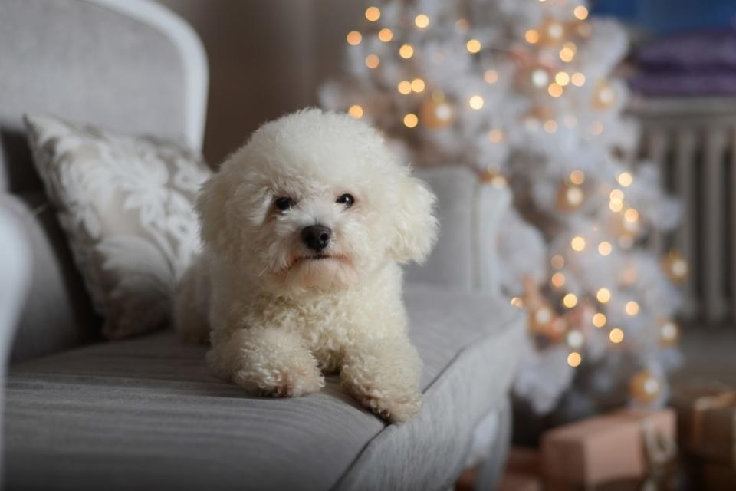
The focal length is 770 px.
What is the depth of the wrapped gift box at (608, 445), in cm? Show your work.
Opposite edges: (539, 452), (676, 449)
Physical span ≈ 37.0 cm
Span in the image = √((676 − 539)² + (452 − 449)²) = 137 px
Depth = focal length × physical span ÷ span in the image = 770 × 37.0 ÷ 137 = 208.0 cm
